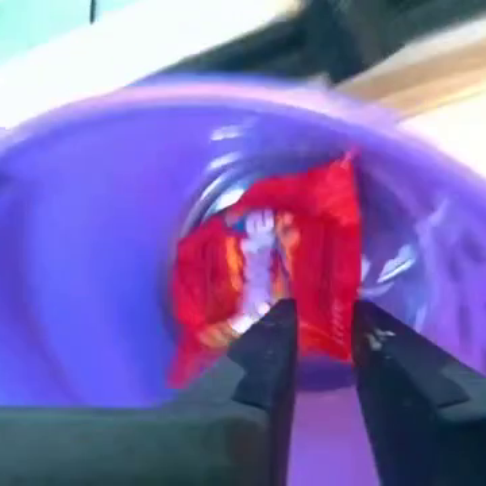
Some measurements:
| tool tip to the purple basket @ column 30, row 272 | 8 centimeters |
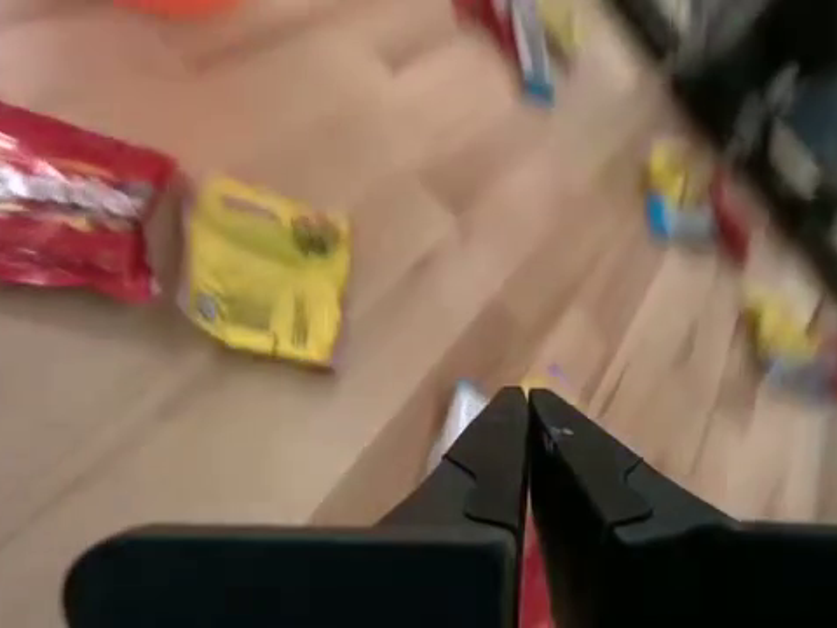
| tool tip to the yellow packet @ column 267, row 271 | 17 centimeters |
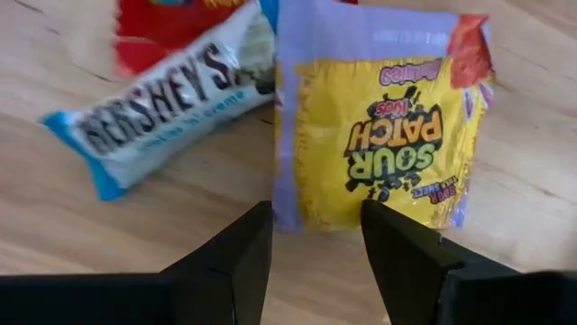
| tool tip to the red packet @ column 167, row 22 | 8 centimeters |
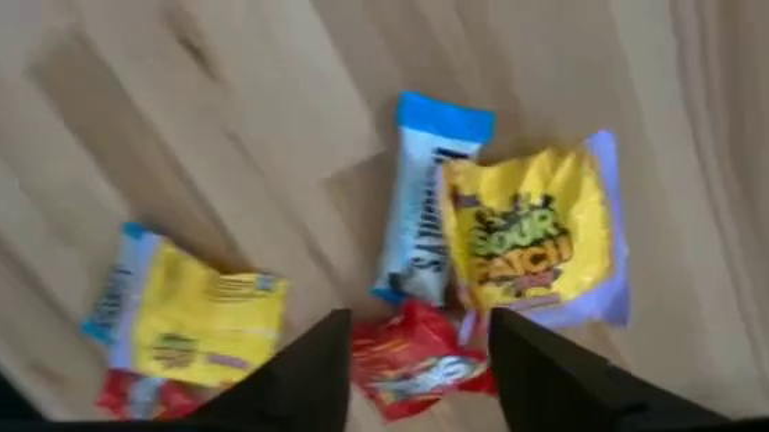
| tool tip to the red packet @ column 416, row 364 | 10 centimeters |
